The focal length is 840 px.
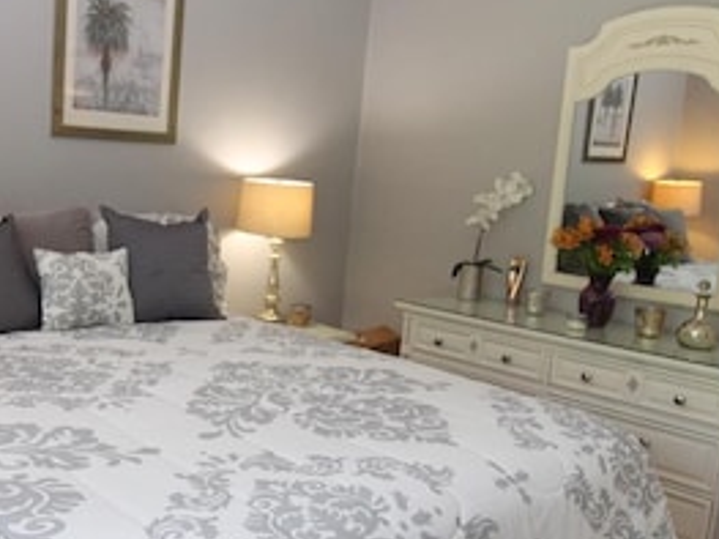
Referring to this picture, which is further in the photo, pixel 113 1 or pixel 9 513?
pixel 113 1

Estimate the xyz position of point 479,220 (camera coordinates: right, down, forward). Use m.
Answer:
(0.49, -0.21, 3.89)

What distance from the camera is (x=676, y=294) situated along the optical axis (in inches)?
134

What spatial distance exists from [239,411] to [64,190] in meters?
1.65

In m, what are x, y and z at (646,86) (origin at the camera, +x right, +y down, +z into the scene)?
(1.03, -0.68, 3.48)

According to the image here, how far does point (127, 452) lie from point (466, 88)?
2.84m

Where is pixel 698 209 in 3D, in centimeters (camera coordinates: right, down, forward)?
(117, -21, 336)

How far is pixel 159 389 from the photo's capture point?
6.68 feet

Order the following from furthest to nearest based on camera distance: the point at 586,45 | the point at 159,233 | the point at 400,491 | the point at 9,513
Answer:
the point at 586,45
the point at 159,233
the point at 400,491
the point at 9,513

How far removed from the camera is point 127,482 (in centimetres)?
143

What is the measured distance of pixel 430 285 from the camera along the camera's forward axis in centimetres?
415

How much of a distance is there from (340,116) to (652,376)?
6.46ft

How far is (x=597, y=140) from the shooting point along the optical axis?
361 centimetres

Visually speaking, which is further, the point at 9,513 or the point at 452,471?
the point at 452,471

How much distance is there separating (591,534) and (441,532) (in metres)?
0.52

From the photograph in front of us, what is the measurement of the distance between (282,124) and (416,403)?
2.18m

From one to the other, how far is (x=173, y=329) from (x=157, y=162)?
102 cm

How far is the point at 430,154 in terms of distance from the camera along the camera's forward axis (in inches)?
163

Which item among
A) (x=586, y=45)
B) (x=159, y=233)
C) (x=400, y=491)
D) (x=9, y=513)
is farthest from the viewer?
(x=586, y=45)

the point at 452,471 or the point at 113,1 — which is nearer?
the point at 452,471

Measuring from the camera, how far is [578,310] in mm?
3653

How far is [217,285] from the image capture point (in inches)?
127

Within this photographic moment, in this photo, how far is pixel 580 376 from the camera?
323cm
